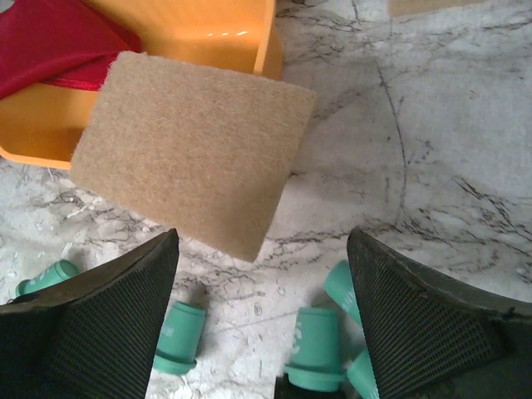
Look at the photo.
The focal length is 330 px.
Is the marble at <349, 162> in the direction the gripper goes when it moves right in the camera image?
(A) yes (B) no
(A) yes
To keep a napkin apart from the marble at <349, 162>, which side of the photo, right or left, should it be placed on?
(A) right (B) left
(B) left
